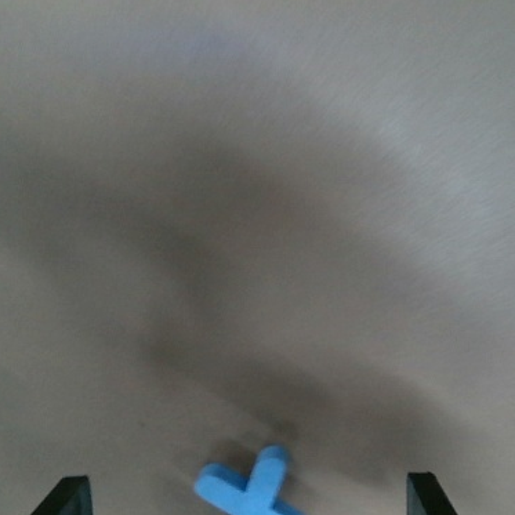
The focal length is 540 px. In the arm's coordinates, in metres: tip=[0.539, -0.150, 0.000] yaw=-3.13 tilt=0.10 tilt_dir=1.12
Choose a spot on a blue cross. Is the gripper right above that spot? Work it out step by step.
Blue cross: pixel (251, 508)
Spot straight below the gripper: (252, 477)
Gap right in the picture: about -0.001 m
Gap up in the picture: about -0.011 m
Picture right, in the arm's axes = (cos(yaw), sin(yaw)) = (cos(-3.13), sin(-3.13)) = (-1.000, -0.012)
Picture up, in the arm's axes = (-sin(yaw), cos(yaw)) = (0.012, -1.000)
Move = gap right * picture right + gap up * picture up = -0.001 * (-1.000, -0.012) + (-0.011) * (0.012, -1.000) = (0.001, 0.011) m
New position = tip + move = (0.539, -0.150) + (0.001, 0.011) = (0.540, -0.139) m
Distance to move = sqrt(0.001^2 + 0.011^2) = 0.011 m
Lined up (within 0.02 m)? 0.011 < 0.02, so yes
